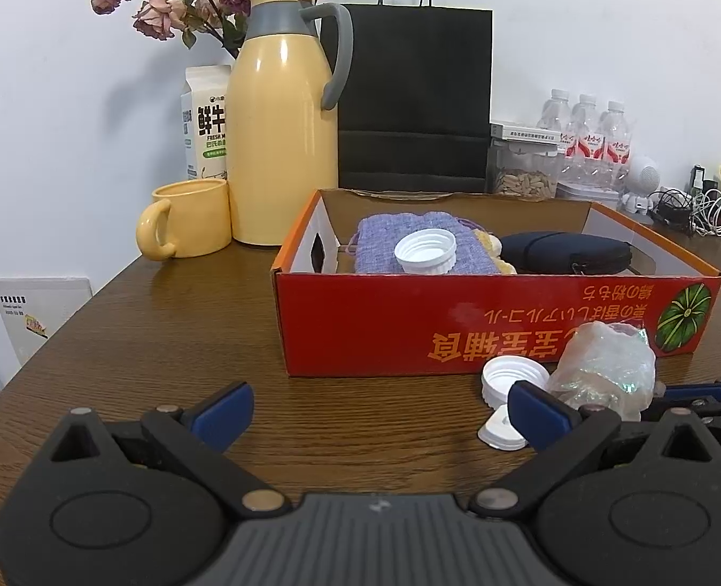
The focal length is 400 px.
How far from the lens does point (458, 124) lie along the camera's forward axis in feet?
1.74

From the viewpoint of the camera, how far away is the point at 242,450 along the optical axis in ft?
0.62

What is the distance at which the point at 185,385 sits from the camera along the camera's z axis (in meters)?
0.23

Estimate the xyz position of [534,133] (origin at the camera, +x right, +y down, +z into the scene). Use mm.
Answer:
(242, -224, 492)

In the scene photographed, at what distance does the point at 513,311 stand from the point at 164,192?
0.42 metres

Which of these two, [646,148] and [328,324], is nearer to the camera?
[328,324]

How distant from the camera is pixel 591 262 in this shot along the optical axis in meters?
0.25

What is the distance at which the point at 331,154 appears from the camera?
0.45 metres

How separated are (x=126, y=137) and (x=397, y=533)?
81.4 cm

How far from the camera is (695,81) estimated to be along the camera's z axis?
545mm

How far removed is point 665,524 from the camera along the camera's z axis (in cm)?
4.1

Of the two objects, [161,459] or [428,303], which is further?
[428,303]

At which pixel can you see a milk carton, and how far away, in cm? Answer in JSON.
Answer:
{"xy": [208, 129], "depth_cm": 47.4}

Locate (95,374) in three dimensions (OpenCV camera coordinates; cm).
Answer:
(-19.0, 5.8, 23.6)

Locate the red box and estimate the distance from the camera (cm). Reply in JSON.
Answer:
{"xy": [491, 319], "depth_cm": 21.9}

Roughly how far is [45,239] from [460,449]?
3.210 feet

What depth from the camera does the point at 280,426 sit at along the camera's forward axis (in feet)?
0.67

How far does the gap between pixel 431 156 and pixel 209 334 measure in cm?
41.2
